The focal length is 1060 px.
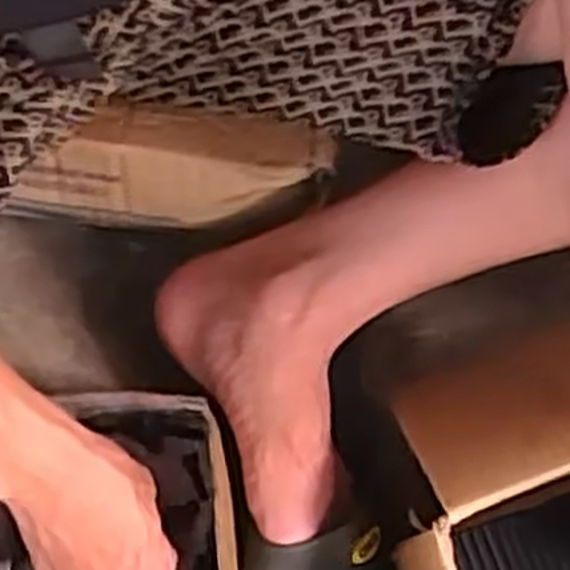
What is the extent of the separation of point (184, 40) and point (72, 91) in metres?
0.060

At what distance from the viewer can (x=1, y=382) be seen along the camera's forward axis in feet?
1.675

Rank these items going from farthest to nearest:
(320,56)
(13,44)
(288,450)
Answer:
(288,450)
(320,56)
(13,44)

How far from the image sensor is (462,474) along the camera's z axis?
1.787ft

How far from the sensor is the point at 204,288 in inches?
24.45

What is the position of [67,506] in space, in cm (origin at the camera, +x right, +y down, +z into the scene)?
(-11.2, 11.4, 54.5)

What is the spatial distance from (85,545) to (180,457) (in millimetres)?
130

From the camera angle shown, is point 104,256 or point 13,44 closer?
point 13,44

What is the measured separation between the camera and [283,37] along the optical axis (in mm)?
534

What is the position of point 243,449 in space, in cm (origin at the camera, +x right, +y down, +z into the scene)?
(-2.4, 9.5, 61.0)

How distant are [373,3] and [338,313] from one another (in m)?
0.170

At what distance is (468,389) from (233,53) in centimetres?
22.8

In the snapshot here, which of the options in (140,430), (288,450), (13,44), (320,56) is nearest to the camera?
(13,44)

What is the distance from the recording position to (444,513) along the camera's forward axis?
541 mm

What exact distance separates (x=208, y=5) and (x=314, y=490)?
0.877ft

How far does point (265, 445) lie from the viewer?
59.6 cm

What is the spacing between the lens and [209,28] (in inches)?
20.90

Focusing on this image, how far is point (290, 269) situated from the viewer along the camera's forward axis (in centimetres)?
59.0

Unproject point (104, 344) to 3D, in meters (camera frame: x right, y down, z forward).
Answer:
(-0.119, 0.039, 0.705)

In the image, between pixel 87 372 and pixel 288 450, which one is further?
pixel 87 372

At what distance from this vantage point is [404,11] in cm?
50.5

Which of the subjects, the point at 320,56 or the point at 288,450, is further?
the point at 288,450
